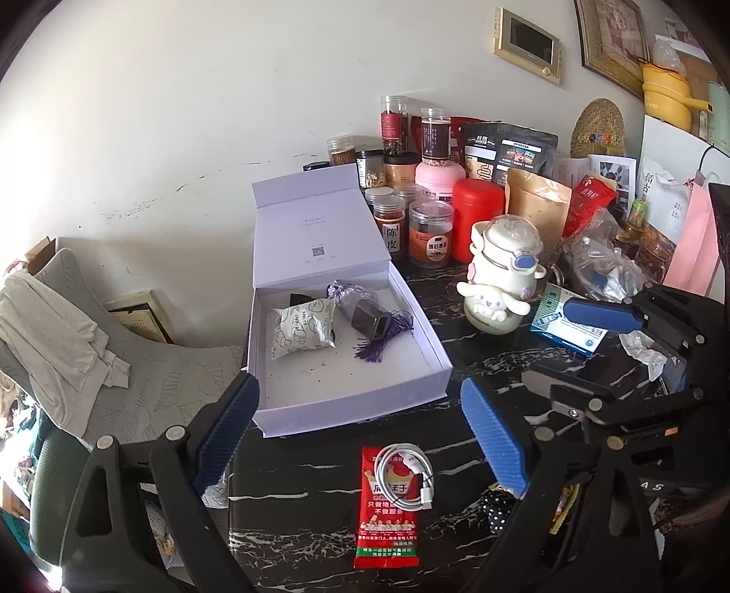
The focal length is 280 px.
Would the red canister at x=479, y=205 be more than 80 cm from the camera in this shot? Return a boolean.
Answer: False
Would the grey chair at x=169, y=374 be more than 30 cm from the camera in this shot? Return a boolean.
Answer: True
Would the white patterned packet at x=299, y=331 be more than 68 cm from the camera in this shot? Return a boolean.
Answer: False
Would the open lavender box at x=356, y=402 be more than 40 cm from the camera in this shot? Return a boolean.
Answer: False
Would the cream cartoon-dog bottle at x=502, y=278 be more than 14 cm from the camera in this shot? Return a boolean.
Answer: True
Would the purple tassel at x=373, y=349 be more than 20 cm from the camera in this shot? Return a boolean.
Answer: True
